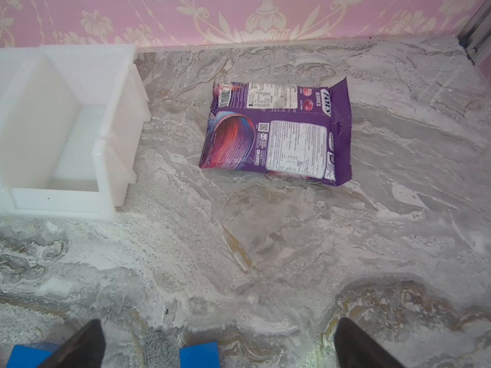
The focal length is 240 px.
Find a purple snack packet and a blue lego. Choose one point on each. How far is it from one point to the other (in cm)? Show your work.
Purple snack packet: pixel (279, 128), depth ≈ 26.2 cm
Blue lego: pixel (200, 363), depth ≈ 18.9 cm
Gap across the image ≈ 21.4 cm
Depth gap = 26.2 − 18.9 = 7.3 cm
Distance = √(gap across the image² + depth gap²) = √(21.4² + 7.3²) = 22.6 cm
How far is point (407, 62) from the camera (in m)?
0.332
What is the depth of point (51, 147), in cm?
29.2
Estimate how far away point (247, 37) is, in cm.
39.7
